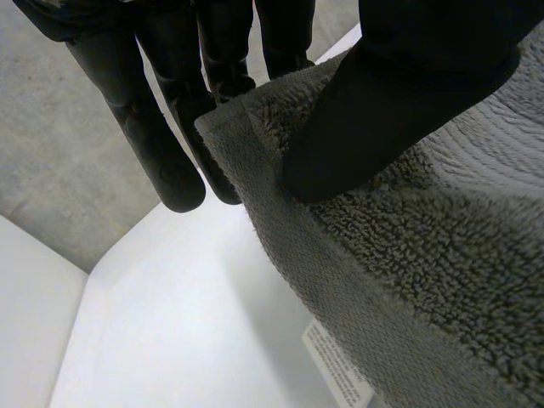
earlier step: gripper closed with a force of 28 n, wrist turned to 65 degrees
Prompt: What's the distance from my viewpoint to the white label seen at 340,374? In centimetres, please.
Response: Approximately 14.6 cm.

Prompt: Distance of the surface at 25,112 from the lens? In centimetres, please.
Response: Approximately 45.6 cm.

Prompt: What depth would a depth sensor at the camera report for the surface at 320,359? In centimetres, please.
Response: Approximately 15.8 cm.

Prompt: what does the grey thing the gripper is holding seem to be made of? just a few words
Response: fluffy terry cloth

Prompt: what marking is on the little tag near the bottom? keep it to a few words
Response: small lines of dark print

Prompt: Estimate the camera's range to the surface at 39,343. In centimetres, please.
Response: Approximately 35.9 cm.

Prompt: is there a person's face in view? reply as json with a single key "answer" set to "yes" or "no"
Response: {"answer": "no"}

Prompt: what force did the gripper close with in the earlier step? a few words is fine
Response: 28 n

